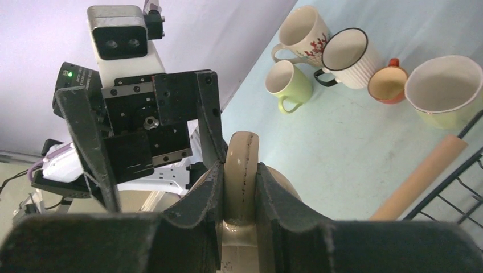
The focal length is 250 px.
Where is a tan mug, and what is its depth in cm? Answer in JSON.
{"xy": [304, 34], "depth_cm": 53.1}
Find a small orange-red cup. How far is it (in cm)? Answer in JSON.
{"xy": [388, 79], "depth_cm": 44.5}
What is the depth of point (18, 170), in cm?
70.2
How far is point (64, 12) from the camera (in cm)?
56.9
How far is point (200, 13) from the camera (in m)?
0.709
